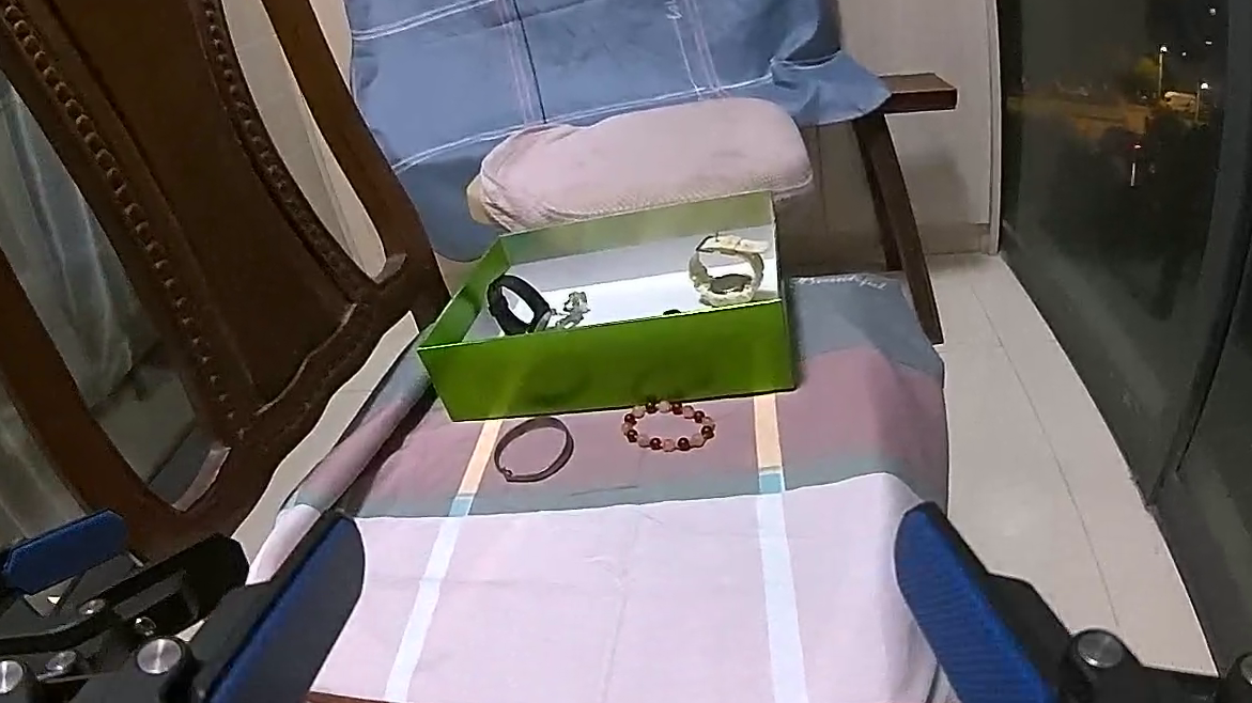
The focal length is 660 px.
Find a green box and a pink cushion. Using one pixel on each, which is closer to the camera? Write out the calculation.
Green box: pixel (629, 260), depth ≈ 64.4 cm
Pink cushion: pixel (706, 149), depth ≈ 72.3 cm
Compare the depths: 64.4 < 72.3
Closer to the camera: green box
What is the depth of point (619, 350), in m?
0.458
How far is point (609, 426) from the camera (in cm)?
47.1
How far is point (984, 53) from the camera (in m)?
1.121
